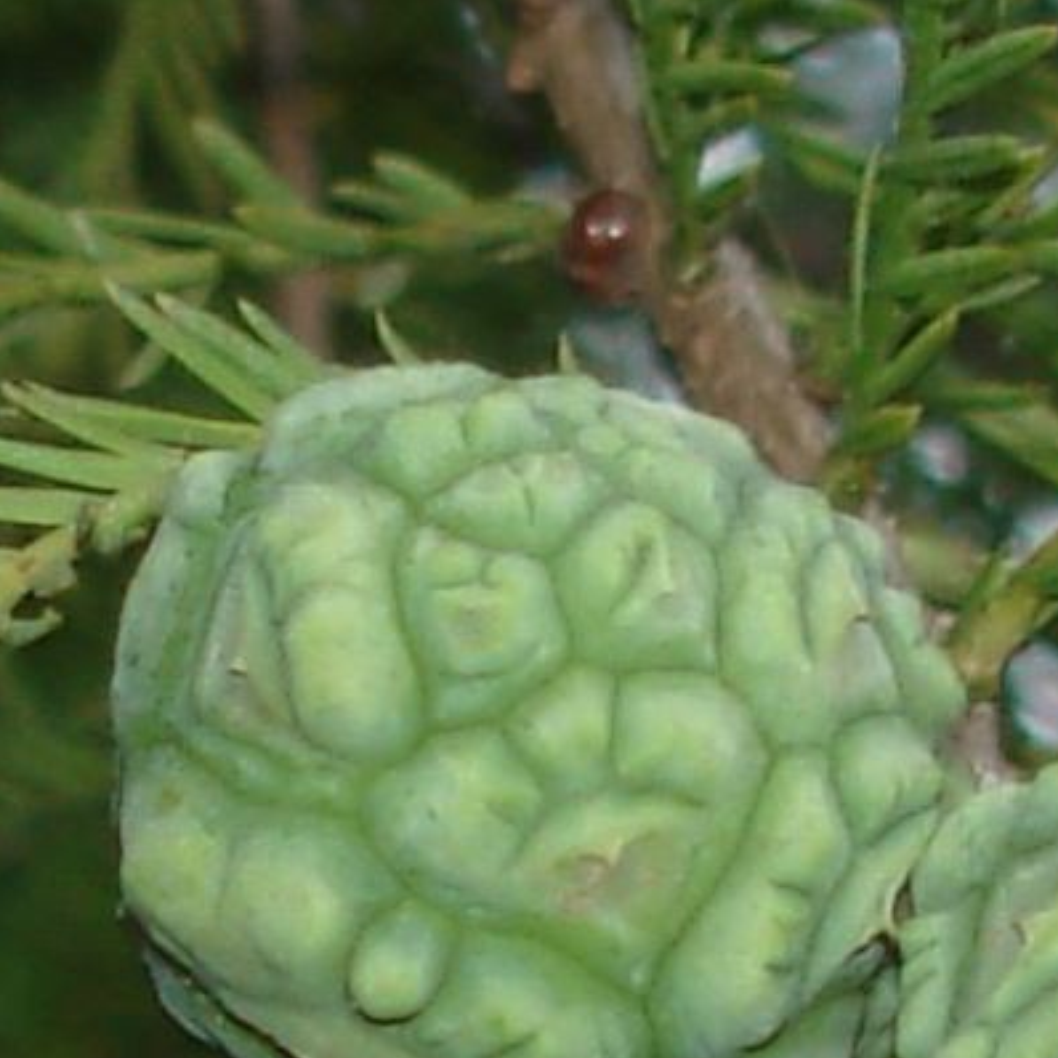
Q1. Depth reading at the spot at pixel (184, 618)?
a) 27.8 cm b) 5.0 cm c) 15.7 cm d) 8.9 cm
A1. c) 15.7 cm

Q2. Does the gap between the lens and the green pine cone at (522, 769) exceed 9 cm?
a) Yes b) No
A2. a) Yes

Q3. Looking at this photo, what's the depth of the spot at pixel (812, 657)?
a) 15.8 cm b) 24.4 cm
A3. a) 15.8 cm

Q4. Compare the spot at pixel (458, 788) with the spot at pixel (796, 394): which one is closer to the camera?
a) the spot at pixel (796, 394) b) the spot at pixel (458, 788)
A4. b) the spot at pixel (458, 788)

